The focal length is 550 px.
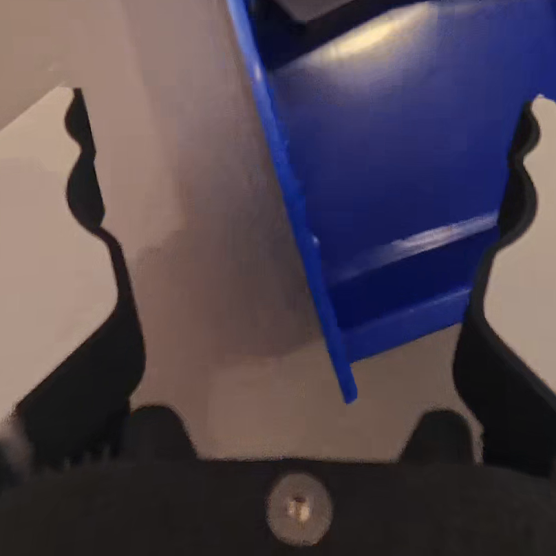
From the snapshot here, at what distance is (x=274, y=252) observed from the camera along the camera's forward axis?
0.934ft

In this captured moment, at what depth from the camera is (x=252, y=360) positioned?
297mm

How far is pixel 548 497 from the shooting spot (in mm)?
57

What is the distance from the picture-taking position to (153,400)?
29.5 centimetres

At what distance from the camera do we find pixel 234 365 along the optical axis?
297mm

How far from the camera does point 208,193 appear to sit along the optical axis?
0.895 ft

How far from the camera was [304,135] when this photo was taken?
0.271 m

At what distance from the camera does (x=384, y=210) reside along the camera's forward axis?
0.940ft

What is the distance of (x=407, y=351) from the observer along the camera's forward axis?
307 millimetres
